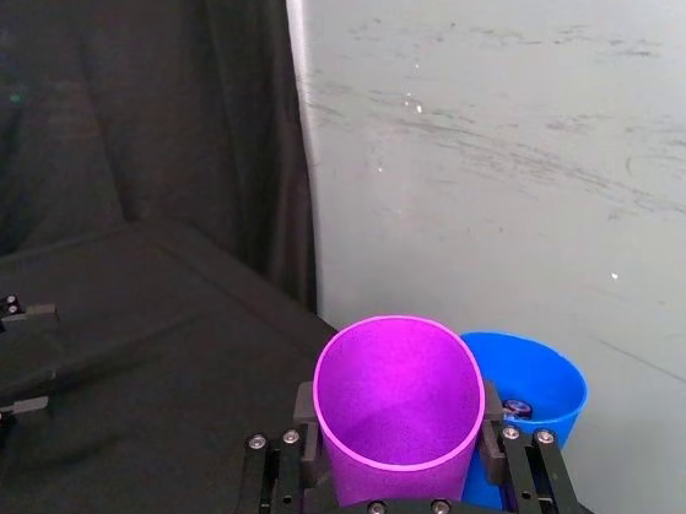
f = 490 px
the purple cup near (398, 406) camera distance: 0.177 metres
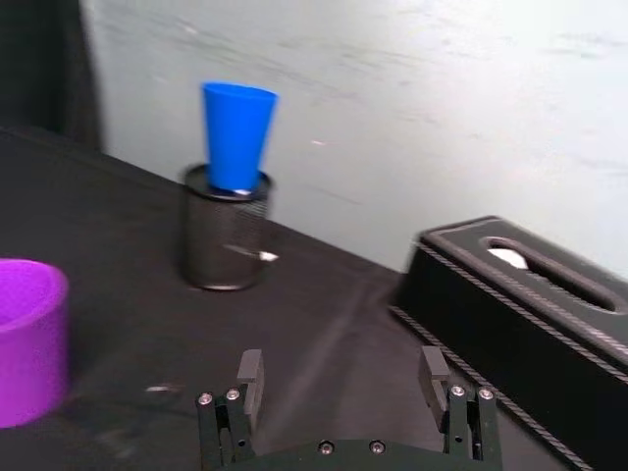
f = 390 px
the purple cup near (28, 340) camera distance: 0.188 metres
